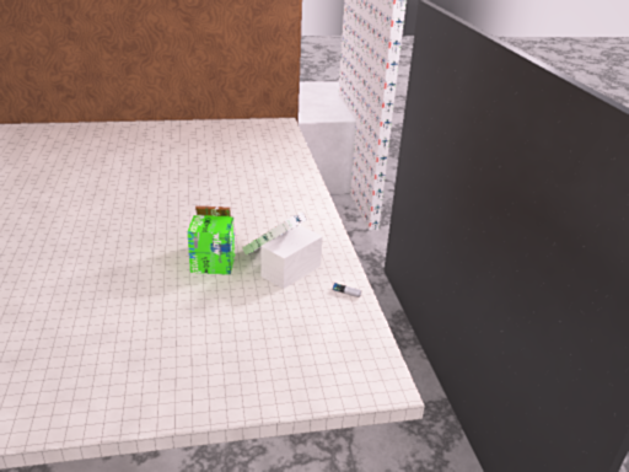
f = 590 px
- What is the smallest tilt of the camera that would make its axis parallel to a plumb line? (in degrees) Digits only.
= 59
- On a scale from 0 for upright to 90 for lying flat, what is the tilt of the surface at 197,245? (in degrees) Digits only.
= 0
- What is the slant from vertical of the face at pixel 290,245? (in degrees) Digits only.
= 89
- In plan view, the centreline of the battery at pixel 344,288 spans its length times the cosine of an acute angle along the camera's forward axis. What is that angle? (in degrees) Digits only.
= 68
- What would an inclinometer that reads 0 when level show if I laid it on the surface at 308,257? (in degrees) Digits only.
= 90
